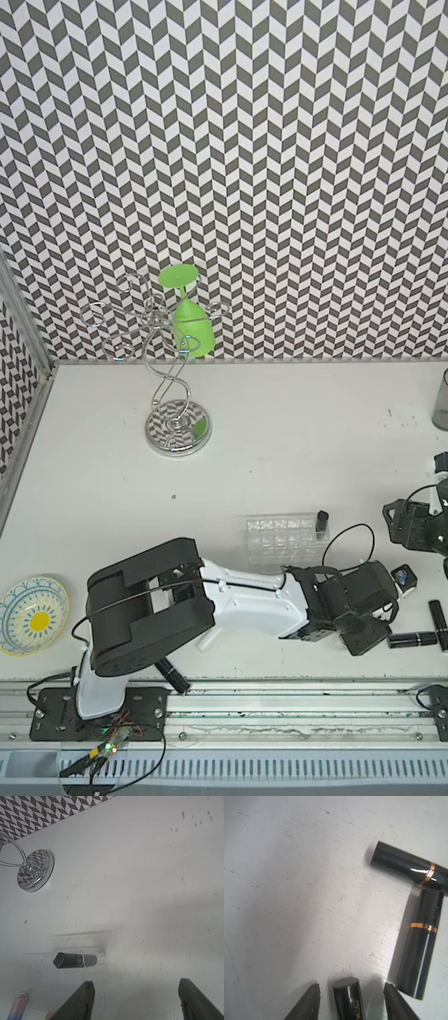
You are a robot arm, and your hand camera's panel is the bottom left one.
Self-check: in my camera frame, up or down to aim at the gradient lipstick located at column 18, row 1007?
down
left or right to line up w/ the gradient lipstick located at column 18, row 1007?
left
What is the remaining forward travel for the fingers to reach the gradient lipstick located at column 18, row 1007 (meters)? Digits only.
0.101
